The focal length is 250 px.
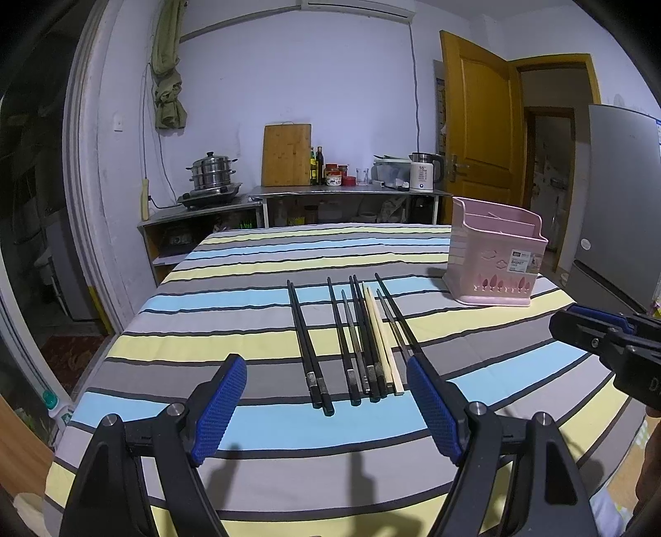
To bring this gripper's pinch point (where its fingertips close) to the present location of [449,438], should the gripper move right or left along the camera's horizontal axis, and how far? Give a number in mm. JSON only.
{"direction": "right", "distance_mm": 39}

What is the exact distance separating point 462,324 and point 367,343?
0.420 ft

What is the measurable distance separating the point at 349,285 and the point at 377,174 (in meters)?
1.498

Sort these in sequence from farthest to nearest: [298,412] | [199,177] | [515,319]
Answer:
[199,177], [515,319], [298,412]

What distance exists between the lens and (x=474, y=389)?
0.635 ft

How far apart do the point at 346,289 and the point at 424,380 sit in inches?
10.97

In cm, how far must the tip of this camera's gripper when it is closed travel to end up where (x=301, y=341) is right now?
13.8

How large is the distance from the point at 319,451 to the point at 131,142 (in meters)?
1.584

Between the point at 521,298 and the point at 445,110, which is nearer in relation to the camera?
the point at 521,298

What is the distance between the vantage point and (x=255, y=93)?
1.286 metres

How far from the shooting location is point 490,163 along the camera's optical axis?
1374 millimetres

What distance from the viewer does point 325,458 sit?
0.495ft

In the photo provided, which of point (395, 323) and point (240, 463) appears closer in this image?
point (240, 463)

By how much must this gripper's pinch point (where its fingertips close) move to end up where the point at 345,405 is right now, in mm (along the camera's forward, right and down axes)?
(63, 15, 62)

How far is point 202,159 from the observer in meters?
1.180

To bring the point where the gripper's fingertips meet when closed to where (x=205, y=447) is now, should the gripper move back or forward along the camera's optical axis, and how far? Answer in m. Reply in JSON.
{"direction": "back", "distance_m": 0.069}

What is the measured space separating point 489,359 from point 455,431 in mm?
213

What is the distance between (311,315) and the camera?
31.3cm

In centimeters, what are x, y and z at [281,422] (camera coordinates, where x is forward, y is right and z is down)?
(17.9, -3.7, 10.6)

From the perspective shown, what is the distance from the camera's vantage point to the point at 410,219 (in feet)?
5.890

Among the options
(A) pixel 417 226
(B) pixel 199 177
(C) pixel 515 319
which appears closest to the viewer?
(C) pixel 515 319

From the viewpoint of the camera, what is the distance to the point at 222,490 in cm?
12.2

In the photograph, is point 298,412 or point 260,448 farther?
point 298,412

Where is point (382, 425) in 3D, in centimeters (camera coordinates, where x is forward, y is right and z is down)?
(17.4, 4.3, 10.7)

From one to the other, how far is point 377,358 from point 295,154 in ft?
5.188

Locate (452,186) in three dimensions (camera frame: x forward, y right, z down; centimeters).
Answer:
(141.7, 81.8, -67.1)

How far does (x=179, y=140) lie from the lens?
1.321 m
